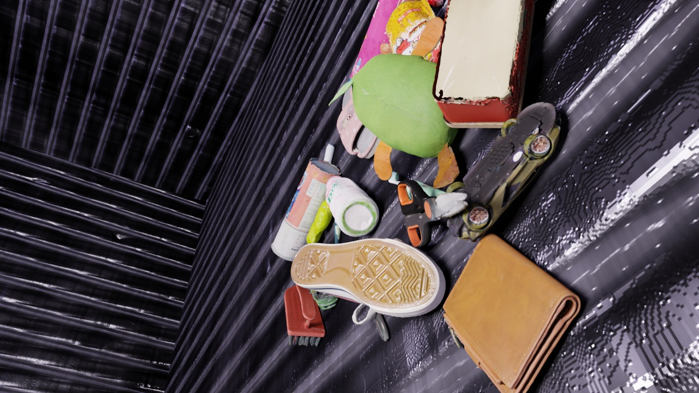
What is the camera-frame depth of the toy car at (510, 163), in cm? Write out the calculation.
Edge pixels: (554, 105), (453, 233)
Actual size across the view ≈ 16.2 cm
Size in pixels = √((554 - 453)² + (233 - 105)²) = 163 px
Focal length ≈ 500 px
Depth = focal length × actual size / size in pixels = 500 × 16.2 / 163 = 49.7 cm
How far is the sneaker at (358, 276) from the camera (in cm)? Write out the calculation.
Edge pixels: (295, 283), (441, 270)
Actual size across the view ≈ 19.0 cm
Size in pixels = √((441 - 295)² + (283 - 270)²) = 147 px
Depth = focal length × actual size / size in pixels = 500 × 19.0 / 147 = 64.6 cm
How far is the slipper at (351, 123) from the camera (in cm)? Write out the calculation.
Edge pixels: (343, 95), (373, 154)
Actual size across the view ≈ 12.7 cm
Size in pixels = √((373 - 343)² + (154 - 95)²) = 66 px
Depth = focal length × actual size / size in pixels = 500 × 12.7 / 66 = 96.2 cm
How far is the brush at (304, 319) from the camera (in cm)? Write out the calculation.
Edge pixels: (298, 285), (304, 345)
Actual size across the view ≈ 10.7 cm
Size in pixels = √((304 - 298)² + (345 - 285)²) = 60 px
Depth = focal length × actual size / size in pixels = 500 × 10.7 / 60 = 89.2 cm
